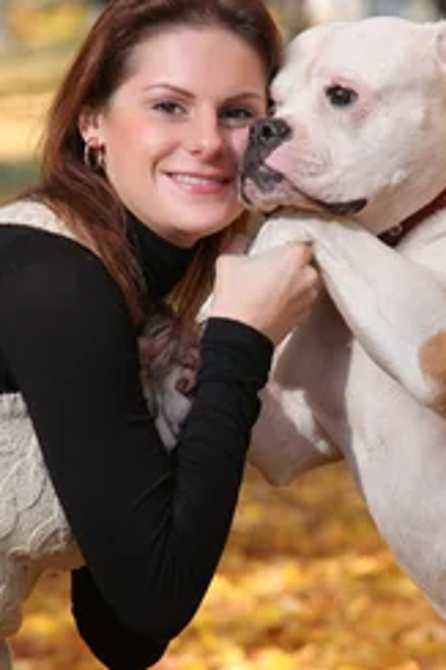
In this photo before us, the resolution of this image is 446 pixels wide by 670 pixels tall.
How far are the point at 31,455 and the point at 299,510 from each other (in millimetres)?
7026

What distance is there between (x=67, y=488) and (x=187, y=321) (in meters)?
0.54

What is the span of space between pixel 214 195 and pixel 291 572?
5.41 meters

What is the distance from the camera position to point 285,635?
7.98 metres

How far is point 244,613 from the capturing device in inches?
328

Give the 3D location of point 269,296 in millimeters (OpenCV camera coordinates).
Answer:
(76, -62, 3449)

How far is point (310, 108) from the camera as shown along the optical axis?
345 centimetres

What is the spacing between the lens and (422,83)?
345 cm

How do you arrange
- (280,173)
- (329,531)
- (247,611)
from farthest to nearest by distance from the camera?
1. (329,531)
2. (247,611)
3. (280,173)

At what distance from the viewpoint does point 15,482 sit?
3596mm

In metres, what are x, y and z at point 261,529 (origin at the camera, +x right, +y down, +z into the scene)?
(0.18, 0.92, 10.02)

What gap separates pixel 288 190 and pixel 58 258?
0.42 meters

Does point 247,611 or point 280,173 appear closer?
point 280,173

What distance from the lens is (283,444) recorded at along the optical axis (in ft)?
12.7

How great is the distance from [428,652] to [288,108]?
4.49m

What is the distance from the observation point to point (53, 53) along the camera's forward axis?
59.5 meters

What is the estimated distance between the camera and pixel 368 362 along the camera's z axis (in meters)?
3.59

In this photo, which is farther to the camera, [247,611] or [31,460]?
[247,611]

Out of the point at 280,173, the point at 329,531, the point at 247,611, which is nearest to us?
the point at 280,173

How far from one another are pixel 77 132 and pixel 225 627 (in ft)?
14.8

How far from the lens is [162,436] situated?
150 inches

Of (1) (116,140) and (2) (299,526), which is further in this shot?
(2) (299,526)

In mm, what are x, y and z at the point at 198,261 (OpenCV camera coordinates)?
(-46, -137, 3956)
